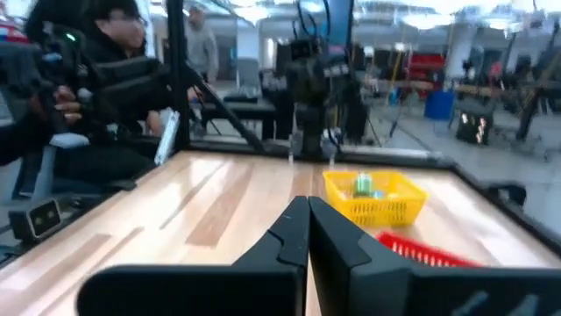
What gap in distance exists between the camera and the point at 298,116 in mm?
712

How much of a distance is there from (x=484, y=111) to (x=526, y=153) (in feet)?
2.51

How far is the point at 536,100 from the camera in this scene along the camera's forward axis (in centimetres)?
373.8

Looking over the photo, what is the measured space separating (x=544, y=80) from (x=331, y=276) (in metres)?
5.10

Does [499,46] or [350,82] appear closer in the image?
[350,82]

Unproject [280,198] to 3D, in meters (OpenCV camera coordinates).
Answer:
(0.001, 0.077, 0.553)

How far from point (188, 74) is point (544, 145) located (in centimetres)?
495.1

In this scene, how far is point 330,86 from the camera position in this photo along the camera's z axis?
58.7cm

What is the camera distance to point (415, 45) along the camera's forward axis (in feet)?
13.28

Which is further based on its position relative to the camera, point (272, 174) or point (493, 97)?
point (493, 97)

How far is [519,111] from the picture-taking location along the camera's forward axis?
3.90 meters

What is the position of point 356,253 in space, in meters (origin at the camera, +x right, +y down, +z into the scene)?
(0.017, 0.021, 0.064)

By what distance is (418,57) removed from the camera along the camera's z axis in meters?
4.09

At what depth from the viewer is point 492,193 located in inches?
23.07

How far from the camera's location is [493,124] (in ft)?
13.61

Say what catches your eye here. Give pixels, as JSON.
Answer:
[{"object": "person", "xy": [104, 53]}]

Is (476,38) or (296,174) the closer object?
(296,174)

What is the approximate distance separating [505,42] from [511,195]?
448.9cm
